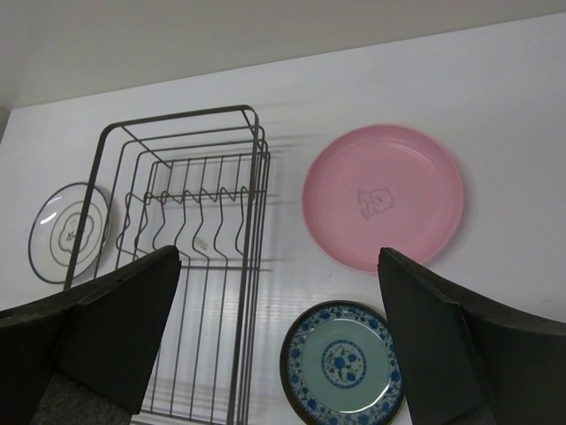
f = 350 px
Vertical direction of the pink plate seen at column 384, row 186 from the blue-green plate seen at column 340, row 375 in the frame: up
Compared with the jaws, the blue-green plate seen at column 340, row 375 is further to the right in the image.
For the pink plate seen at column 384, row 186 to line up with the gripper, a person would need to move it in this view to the left.
